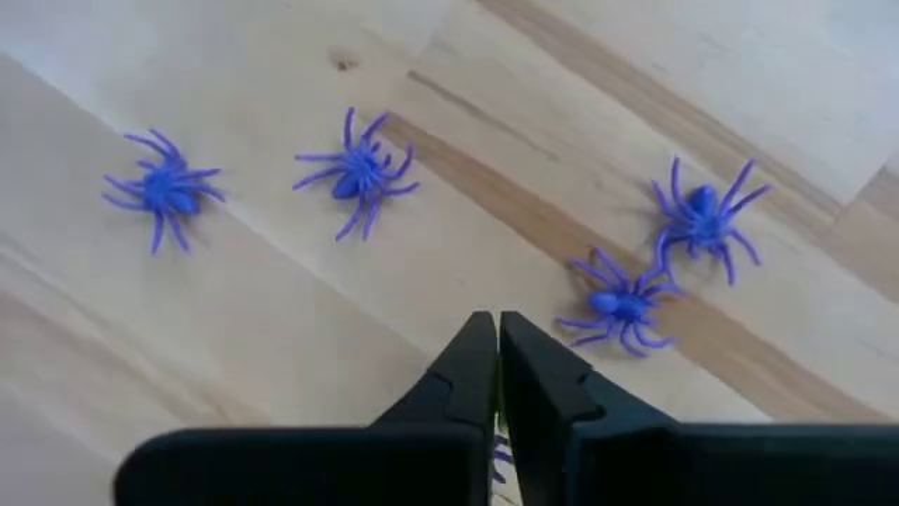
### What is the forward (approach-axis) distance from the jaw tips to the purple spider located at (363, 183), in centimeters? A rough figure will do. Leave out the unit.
3

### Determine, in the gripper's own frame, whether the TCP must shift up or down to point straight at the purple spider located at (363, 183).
up

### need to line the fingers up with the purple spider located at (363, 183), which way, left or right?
left

